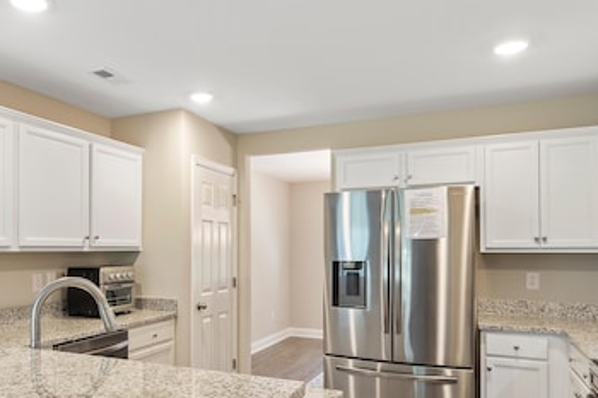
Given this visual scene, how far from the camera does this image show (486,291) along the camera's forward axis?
3.96 metres

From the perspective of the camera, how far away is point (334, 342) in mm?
3444

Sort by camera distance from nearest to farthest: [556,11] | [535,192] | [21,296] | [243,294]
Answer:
[556,11]
[21,296]
[535,192]
[243,294]

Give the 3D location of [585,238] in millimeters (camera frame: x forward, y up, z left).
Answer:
(3542, -275, -1786)

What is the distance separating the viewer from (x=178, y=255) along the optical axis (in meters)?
3.74

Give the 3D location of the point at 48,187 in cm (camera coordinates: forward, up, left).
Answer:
(296, 8, 160)

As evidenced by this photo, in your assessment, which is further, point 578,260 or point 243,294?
point 243,294

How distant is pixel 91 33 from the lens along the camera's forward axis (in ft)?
7.94

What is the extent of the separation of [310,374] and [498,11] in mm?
4116

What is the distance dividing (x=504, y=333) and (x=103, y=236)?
2.74 m

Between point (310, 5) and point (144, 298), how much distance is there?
2517 millimetres

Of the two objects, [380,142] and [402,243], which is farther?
[380,142]

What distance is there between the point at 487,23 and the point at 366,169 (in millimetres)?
1536

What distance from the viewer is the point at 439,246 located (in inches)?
130

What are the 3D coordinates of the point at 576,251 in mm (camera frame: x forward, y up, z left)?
(3593, -369, -1767)

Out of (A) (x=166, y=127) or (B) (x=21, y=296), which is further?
(A) (x=166, y=127)

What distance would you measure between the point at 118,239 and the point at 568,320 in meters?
3.21

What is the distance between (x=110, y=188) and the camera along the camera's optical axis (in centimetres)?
349

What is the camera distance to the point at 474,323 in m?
3.27

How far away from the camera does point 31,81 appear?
302 cm

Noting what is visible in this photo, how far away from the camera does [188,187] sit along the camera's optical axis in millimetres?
3825

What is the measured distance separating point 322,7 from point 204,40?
0.64 meters

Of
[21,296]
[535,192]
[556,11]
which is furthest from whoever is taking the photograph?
[535,192]
